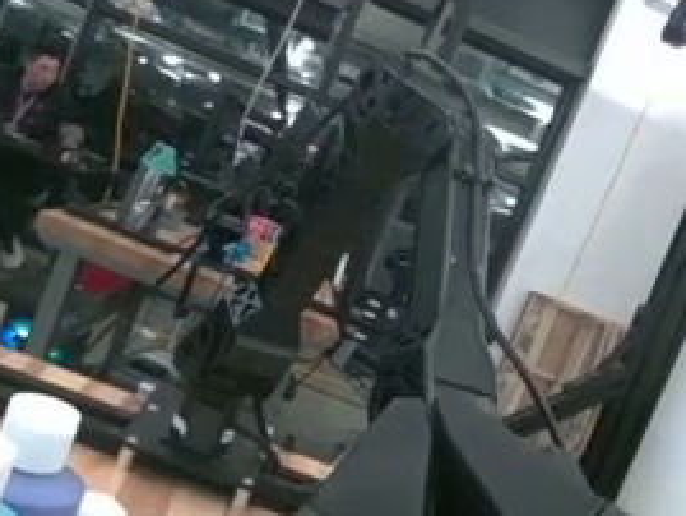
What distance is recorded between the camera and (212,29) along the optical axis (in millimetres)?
4039

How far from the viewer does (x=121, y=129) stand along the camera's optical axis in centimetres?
389.9

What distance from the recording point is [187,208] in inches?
94.51

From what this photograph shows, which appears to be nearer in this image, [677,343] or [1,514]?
[1,514]

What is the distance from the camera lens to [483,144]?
567 mm

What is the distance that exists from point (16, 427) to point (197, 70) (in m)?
3.869

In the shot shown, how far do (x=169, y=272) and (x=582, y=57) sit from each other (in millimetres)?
3139

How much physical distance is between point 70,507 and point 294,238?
14.72 inches

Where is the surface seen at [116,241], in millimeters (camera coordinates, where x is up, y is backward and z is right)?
(37, -1926, -524)

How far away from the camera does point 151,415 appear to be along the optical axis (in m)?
0.771

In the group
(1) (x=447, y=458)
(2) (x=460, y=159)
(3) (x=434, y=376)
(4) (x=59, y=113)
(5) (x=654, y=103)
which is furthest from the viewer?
(5) (x=654, y=103)

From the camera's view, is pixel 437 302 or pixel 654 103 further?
pixel 654 103

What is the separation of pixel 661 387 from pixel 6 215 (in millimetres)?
3426

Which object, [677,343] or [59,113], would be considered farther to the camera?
[59,113]

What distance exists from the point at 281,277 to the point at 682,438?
3.313 m

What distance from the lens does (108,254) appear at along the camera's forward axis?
1925 mm

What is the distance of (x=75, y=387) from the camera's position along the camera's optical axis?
33.05 inches

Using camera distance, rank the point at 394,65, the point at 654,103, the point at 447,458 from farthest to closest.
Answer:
the point at 654,103, the point at 394,65, the point at 447,458

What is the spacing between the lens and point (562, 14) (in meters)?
4.352

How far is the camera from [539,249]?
442.7cm

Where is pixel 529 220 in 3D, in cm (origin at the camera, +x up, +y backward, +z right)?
(19.6, -441.5, 99.7)

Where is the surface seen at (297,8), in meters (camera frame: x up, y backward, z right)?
(1.210, -4.076, -0.223)

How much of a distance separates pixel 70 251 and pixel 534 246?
300.5 cm
